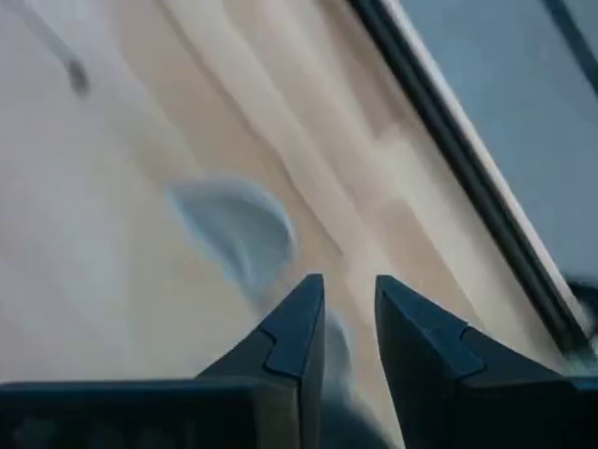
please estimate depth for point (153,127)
32.9 centimetres

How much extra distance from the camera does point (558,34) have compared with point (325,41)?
103.5 centimetres

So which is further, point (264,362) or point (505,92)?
point (505,92)

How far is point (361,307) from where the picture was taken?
35.6 centimetres

